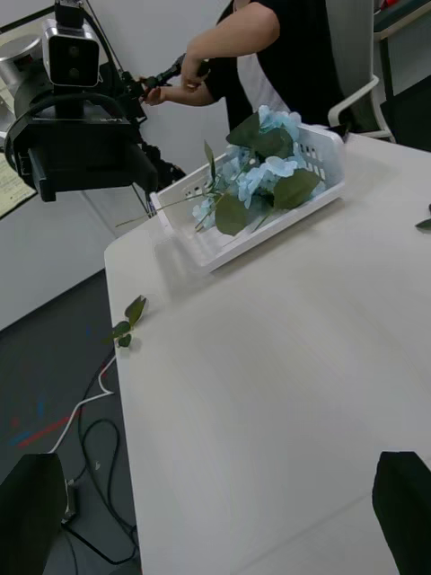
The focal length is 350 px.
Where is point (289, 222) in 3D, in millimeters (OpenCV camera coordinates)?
(152, -128, 681)

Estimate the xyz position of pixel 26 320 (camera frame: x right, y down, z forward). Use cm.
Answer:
(-141.1, 24.1, 268.7)

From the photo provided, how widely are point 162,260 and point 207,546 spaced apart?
600 mm

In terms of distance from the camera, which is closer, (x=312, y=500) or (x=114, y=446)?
(x=312, y=500)

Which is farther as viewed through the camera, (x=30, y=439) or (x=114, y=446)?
(x=30, y=439)

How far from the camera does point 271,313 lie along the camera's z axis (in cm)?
56.8

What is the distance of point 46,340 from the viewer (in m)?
2.360

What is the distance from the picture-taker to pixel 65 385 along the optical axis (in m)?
1.930

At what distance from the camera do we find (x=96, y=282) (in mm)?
2619

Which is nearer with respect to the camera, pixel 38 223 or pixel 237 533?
pixel 237 533

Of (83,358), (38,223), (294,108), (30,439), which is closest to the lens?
(294,108)

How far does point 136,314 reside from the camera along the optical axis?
2.328 ft

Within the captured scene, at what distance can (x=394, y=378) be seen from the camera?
409 millimetres

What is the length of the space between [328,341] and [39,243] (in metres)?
2.368

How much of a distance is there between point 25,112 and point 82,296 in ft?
7.861

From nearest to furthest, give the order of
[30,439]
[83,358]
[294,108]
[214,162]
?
[214,162], [294,108], [30,439], [83,358]

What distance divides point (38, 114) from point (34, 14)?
190.7 centimetres

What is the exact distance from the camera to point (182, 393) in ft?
1.741

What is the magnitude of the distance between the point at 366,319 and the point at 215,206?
437mm

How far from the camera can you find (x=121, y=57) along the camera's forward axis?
2.017 metres

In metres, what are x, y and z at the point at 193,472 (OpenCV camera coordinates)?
(-0.021, 0.227, 0.434)

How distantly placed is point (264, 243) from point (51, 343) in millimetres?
2016

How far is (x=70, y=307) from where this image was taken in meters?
2.533
